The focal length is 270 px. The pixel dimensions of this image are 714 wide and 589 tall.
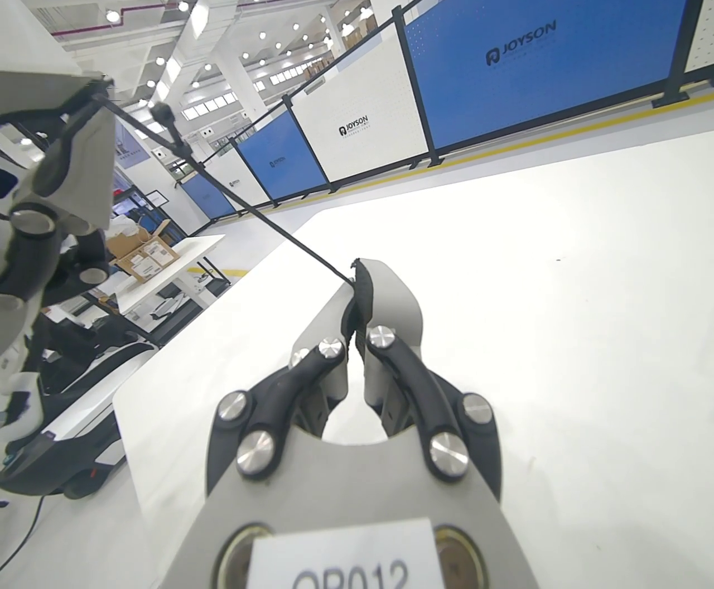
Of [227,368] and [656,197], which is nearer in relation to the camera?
[656,197]

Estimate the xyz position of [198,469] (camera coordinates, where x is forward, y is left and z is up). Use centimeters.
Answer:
(23.1, 15.3, -17.6)

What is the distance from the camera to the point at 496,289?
24.6cm

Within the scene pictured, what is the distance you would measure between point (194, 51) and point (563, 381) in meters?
6.964

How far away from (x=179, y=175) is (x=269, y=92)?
2439 millimetres

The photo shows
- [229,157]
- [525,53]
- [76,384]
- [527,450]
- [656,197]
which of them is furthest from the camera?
[229,157]

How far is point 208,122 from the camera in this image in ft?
16.904

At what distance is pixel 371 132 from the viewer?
2439 mm

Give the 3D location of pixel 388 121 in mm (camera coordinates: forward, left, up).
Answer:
(2299, -258, 1468)

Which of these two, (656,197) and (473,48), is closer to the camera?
(656,197)

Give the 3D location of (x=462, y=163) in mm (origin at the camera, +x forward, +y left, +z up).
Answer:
(2058, -834, 971)

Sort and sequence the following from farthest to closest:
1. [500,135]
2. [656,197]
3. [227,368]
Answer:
[500,135], [227,368], [656,197]

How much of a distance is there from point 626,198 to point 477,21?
2.147 m

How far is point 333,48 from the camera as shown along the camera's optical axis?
5.078 m

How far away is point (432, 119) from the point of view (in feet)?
6.983

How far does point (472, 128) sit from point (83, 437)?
306.5 centimetres

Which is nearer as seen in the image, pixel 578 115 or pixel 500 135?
pixel 578 115

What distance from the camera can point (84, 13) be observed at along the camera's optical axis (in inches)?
152.14

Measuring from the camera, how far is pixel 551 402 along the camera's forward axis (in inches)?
6.39

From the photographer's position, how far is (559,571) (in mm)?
113

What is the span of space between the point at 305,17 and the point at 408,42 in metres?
4.855

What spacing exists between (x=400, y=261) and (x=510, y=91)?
2185 millimetres

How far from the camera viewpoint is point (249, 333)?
371 mm
